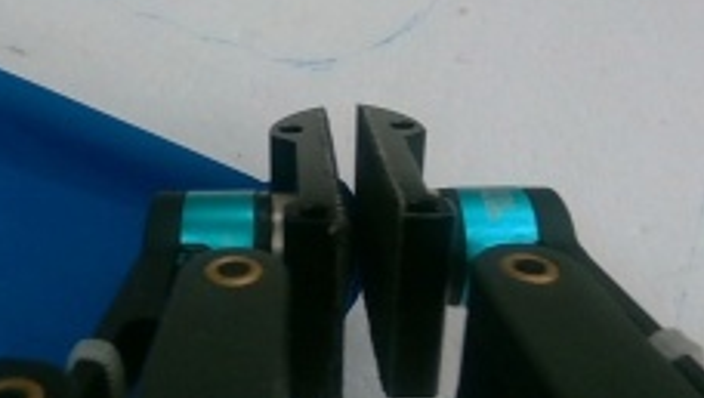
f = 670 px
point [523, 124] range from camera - 156 millimeters
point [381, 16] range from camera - 171 millimeters
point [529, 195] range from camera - 92 millimeters
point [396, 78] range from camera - 161 millimeters
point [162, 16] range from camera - 168 millimeters
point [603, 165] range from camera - 152 millimeters
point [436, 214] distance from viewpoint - 84 millimeters
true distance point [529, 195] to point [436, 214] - 15 millimeters
